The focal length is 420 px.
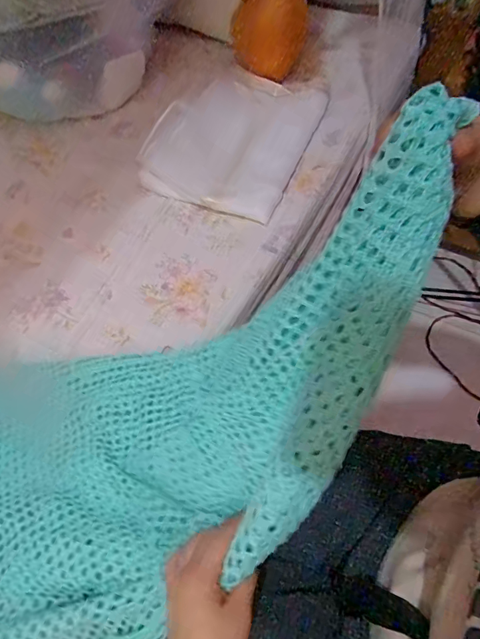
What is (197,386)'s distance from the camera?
18.65 inches

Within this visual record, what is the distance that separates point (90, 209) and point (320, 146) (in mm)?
415

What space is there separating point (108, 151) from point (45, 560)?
0.662 m

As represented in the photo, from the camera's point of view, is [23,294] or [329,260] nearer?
[329,260]

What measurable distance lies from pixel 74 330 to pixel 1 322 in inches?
4.28

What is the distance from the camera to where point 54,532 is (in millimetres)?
420

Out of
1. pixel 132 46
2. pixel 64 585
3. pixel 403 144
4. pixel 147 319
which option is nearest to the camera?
pixel 403 144

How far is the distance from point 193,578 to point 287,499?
11.5 centimetres

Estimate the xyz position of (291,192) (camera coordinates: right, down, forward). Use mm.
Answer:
(81, -202, 670)

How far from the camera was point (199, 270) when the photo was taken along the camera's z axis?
2.061 feet

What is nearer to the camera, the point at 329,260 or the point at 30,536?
the point at 329,260

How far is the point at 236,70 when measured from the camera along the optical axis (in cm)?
82.2

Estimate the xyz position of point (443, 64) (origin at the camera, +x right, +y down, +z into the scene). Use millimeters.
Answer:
(412, -518, 858)

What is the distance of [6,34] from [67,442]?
683 millimetres

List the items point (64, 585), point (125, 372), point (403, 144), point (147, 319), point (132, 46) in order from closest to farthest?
point (403, 144)
point (64, 585)
point (125, 372)
point (147, 319)
point (132, 46)

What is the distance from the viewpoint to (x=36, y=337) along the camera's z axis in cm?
57.8

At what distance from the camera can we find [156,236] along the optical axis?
67.2 centimetres

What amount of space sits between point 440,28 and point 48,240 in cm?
77.9

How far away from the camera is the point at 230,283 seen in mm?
610

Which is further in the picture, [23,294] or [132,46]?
[132,46]

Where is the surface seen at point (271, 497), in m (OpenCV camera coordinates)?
(0.023, 0.128, 0.306)

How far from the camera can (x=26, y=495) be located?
0.456 metres

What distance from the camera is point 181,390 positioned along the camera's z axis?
18.98 inches
